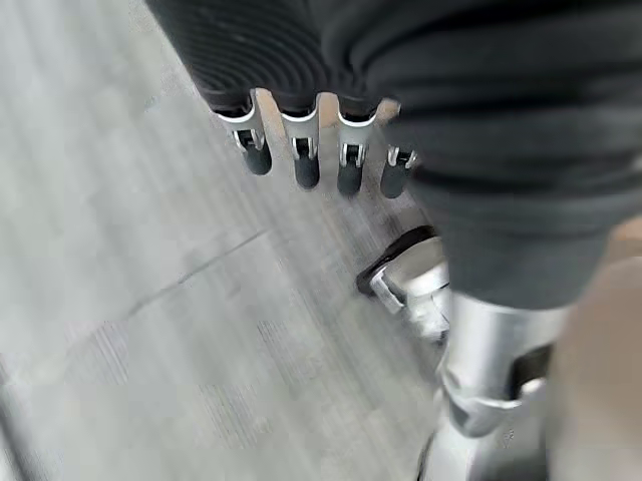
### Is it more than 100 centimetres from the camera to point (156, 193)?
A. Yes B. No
B.

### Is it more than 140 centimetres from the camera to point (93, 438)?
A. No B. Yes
A.

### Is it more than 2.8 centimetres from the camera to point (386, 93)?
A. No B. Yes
B.

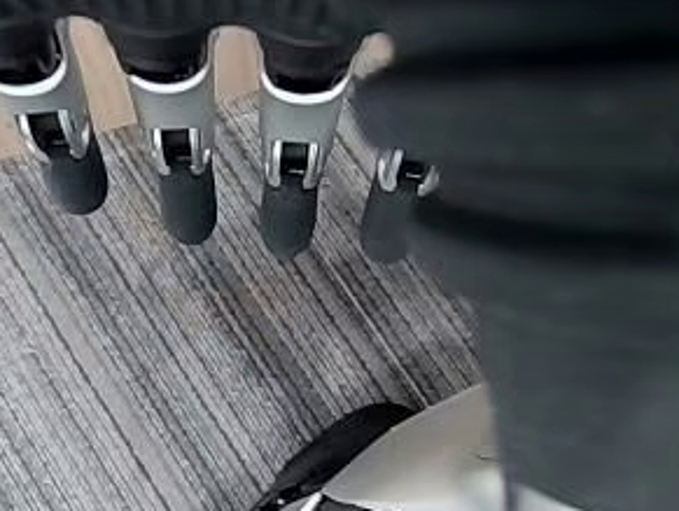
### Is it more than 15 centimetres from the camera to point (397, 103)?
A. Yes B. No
B.

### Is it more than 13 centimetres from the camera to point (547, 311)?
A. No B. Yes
A.

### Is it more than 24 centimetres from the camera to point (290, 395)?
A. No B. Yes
B.

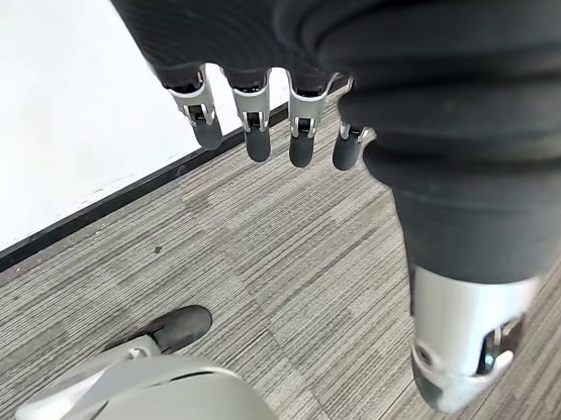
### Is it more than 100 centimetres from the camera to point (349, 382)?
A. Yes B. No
B.

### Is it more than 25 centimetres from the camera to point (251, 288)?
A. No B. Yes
B.

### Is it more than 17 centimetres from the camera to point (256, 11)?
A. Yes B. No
B.

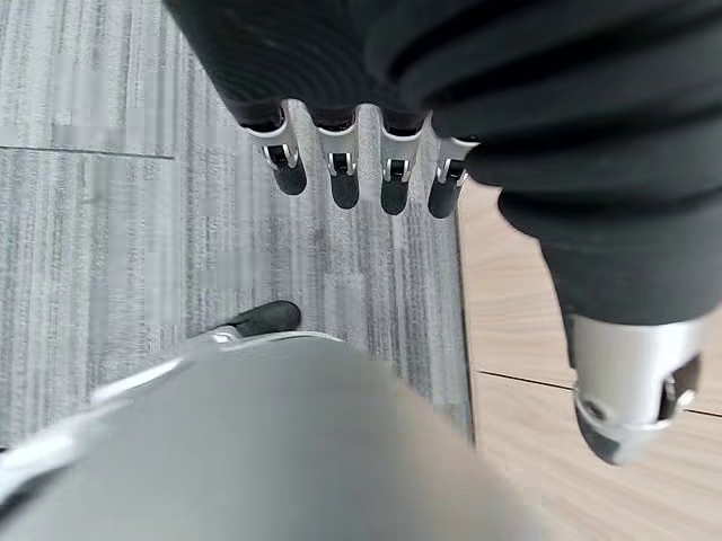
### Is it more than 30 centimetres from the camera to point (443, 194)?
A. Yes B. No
B.

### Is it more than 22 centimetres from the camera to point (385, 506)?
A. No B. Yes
A.

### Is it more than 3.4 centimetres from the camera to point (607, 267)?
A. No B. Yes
B.

